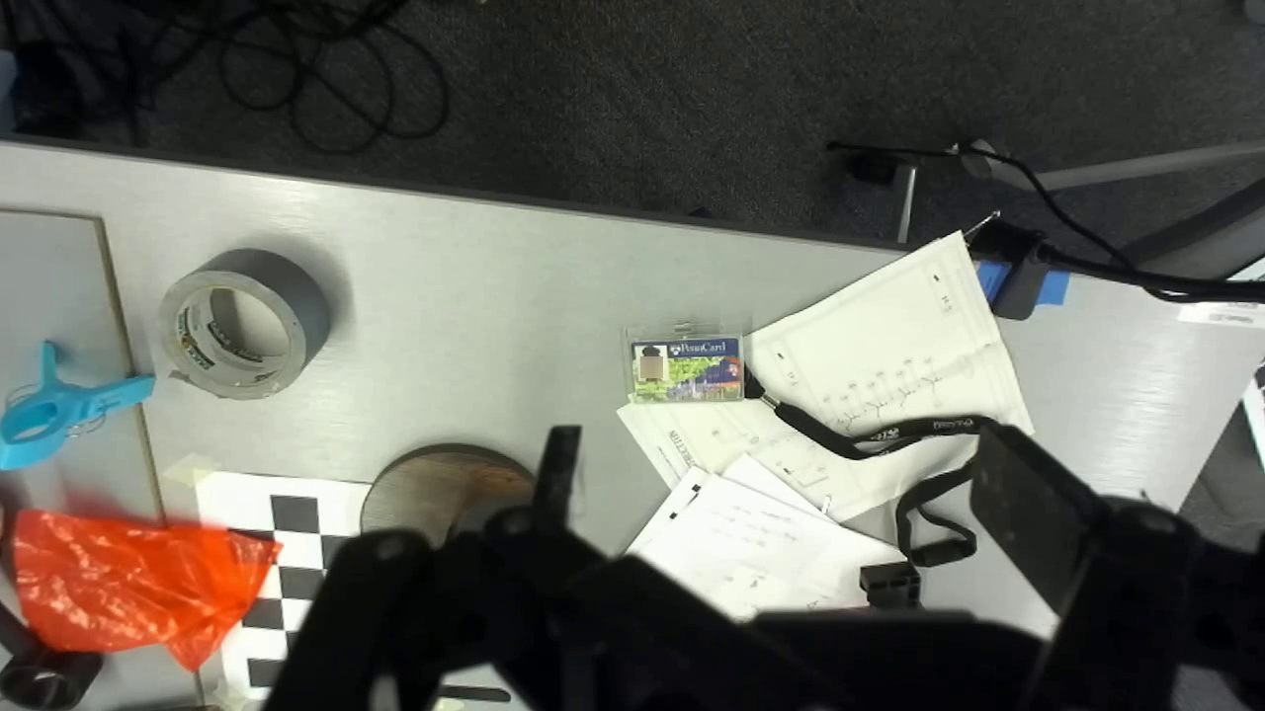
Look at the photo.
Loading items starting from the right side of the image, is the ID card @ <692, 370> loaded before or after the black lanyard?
after

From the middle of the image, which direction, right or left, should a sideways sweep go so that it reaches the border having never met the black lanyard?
left

